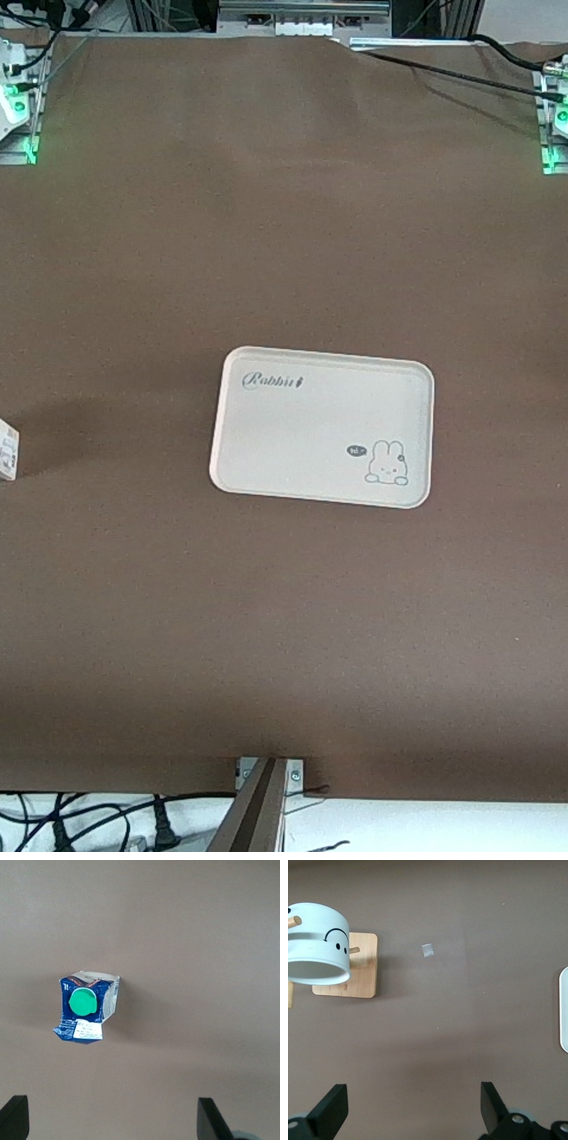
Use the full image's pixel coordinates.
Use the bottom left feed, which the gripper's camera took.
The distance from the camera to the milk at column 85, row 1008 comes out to 35 centimetres.
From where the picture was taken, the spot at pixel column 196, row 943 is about 53 centimetres away.
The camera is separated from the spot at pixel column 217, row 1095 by 58 centimetres.
